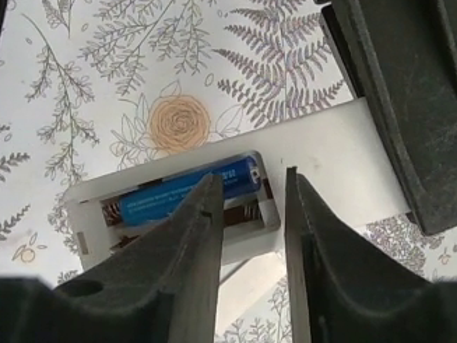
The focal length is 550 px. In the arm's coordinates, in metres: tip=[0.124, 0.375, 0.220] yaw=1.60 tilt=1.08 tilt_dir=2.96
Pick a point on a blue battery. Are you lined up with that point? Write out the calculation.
Blue battery: pixel (151, 205)
Going straight down, the gripper lands at: (246, 185)
Error right in the image ≈ -0.024 m
Error up in the image ≈ -0.005 m
Image right, in the arm's axes = (cos(yaw), sin(yaw)) = (cos(1.60), sin(1.60)) = (-0.029, 1.000)
Image up, in the arm's axes = (-sin(yaw), cos(yaw)) = (-1.000, -0.029)
Move = error right × image right + error up × image up = -0.024 × (-0.029, 1.000) + (-0.005) × (-1.000, -0.029) = (0.006, -0.024) m
New position = tip + move = (0.124, 0.375) + (0.006, -0.024) = (0.130, 0.351) m
Length of the move = √(0.006² + (-0.024)²) = 0.025 m
Lined up (within 0.02 m)? 0.025 ≥ 0.02, so no
